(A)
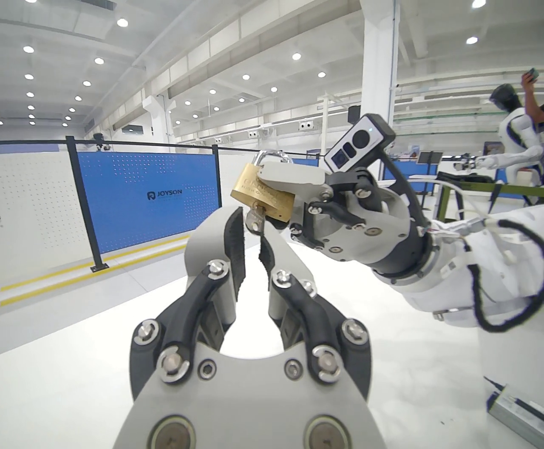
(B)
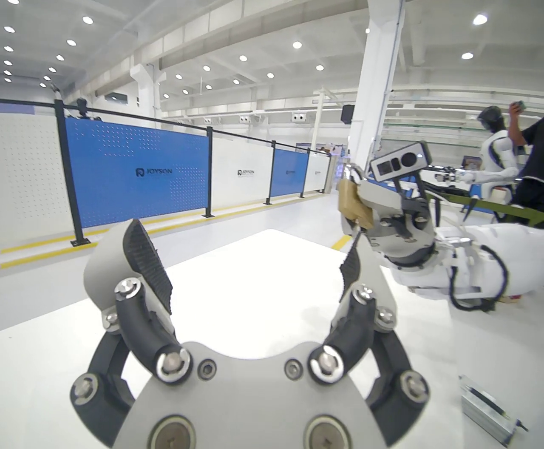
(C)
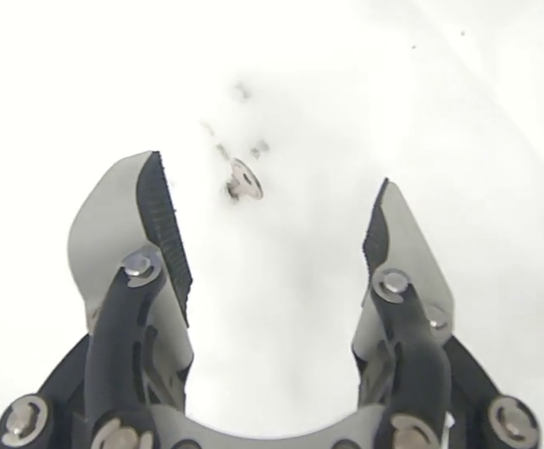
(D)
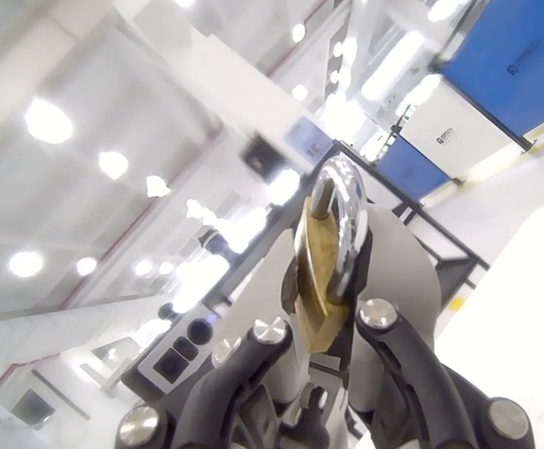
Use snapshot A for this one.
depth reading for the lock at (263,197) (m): 0.141
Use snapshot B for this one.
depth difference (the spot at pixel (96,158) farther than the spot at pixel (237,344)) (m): 1.354
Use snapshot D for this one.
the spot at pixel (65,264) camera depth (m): 5.721
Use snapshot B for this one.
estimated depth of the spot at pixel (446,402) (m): 0.257
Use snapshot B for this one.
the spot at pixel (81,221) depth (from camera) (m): 1.724
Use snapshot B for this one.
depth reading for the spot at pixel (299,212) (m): 3.583
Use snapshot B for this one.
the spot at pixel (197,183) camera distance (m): 2.594
